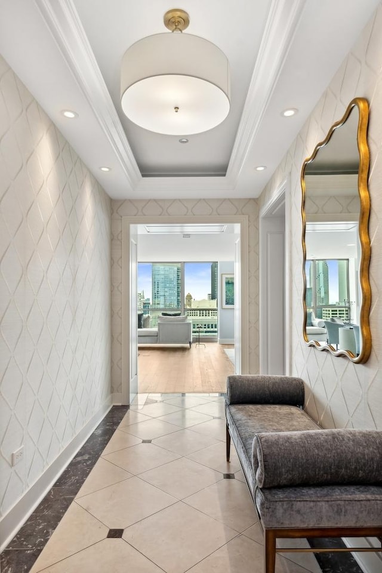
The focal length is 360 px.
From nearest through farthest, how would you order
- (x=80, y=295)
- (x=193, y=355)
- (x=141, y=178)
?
(x=80, y=295)
(x=141, y=178)
(x=193, y=355)

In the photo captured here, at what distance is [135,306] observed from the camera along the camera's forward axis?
5.02m

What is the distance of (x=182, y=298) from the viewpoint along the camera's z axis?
11578mm

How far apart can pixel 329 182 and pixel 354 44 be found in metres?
0.68

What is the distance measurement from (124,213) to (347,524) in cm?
399

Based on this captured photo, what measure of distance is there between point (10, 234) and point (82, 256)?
1356mm

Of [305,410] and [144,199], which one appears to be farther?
[144,199]

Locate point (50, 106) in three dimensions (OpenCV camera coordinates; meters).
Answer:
(-0.92, -1.18, 2.38)

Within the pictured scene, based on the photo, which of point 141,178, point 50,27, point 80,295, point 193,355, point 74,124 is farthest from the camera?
point 193,355

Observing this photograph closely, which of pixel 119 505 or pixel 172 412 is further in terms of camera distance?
pixel 172 412

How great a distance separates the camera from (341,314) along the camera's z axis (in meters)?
1.95

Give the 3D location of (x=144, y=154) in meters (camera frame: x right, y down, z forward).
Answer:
(-0.50, -1.42, 3.90)

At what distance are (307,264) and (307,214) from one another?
13.4 inches

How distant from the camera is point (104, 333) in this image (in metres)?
4.20

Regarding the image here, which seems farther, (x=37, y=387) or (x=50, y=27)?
(x=37, y=387)

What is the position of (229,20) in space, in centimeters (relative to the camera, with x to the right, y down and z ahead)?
(21, -147, 201)

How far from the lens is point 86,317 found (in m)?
3.46

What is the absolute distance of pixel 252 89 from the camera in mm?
2412

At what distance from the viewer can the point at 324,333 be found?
225 centimetres

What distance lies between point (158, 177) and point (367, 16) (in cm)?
282

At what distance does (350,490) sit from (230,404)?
4.43 ft

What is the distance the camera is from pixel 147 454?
300cm

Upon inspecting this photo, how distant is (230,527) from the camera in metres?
2.00
